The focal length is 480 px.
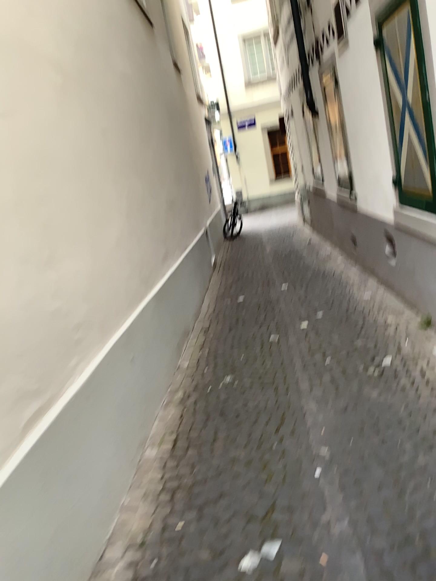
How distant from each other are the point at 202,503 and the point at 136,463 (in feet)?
1.81

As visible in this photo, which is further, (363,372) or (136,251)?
(136,251)

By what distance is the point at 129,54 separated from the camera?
14.8 feet

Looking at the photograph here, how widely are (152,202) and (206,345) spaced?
142cm

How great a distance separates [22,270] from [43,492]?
832 millimetres

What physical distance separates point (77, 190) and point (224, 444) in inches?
65.2

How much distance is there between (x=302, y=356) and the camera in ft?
12.9

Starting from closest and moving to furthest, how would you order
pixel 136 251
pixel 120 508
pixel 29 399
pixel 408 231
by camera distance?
pixel 29 399 → pixel 120 508 → pixel 136 251 → pixel 408 231

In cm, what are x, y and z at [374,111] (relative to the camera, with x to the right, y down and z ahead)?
(142, -162, 441)

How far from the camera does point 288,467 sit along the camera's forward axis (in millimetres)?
2508

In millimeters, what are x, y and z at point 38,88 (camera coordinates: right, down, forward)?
(-851, -946, 2287)

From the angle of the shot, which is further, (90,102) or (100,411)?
(90,102)

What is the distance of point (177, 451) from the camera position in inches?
110

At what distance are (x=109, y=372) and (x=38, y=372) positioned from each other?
2.32 ft

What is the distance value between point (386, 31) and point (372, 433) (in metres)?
2.93

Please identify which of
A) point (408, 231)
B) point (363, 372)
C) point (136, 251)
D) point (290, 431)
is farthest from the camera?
point (408, 231)

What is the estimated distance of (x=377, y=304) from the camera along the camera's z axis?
4.77 m

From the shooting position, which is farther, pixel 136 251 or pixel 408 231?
pixel 408 231

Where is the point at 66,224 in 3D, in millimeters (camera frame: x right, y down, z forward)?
(-758, -318, 2398)

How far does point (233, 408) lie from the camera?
3230 millimetres

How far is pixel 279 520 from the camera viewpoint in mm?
2148

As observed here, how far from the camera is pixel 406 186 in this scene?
3859 mm

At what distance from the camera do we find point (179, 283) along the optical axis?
4684 mm
